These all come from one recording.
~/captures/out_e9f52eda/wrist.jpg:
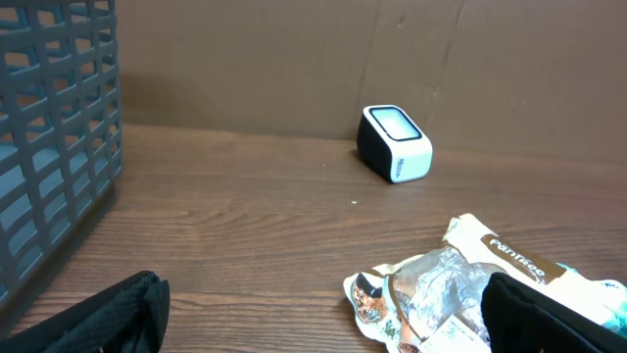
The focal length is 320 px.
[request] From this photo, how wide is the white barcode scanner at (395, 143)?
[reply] Just about 0.143 m.
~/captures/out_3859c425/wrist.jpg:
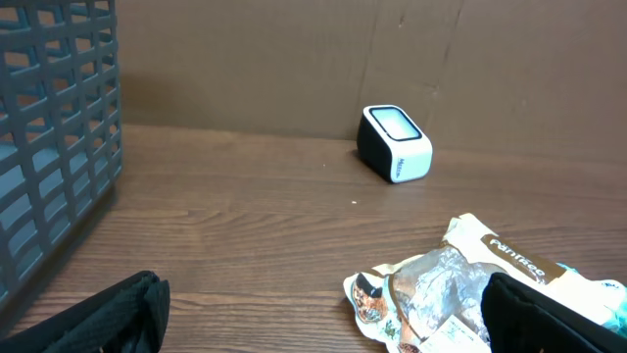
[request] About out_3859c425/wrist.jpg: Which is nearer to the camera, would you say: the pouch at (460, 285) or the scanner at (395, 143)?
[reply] That's the pouch.
